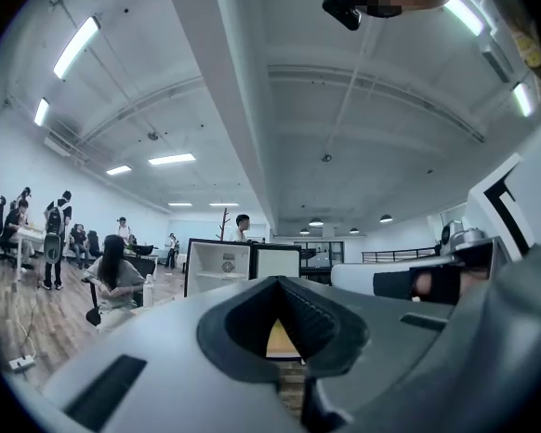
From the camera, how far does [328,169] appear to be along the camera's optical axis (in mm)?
3635

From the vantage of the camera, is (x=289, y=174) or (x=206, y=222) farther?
(x=206, y=222)

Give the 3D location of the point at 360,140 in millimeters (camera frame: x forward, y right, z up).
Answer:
(2519, 1969, 1655)

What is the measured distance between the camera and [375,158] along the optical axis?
9.679ft

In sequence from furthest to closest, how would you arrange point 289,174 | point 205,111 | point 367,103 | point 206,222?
point 206,222 > point 289,174 > point 205,111 > point 367,103

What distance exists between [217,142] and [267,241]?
4274 mm

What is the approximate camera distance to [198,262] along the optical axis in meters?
0.842

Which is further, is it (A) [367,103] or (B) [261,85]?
(A) [367,103]

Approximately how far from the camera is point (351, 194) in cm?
490.3

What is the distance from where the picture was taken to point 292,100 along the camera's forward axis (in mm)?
1899

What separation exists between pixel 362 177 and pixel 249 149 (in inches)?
159.64

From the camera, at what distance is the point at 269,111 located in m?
2.104

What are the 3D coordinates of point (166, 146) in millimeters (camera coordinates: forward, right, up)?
(2891, -2675, 1781)

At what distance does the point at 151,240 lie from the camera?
4.677m

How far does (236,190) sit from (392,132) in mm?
5236

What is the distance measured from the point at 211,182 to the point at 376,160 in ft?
17.465

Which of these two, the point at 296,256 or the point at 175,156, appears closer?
the point at 296,256

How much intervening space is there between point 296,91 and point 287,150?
142.0cm

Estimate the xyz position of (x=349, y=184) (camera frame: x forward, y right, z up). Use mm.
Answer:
(4254, 2631, 1064)

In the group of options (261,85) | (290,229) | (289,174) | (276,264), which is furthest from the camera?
(290,229)

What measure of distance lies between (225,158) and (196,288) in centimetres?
356.9

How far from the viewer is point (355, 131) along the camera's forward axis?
2314mm

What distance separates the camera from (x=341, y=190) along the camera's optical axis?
15.245 feet
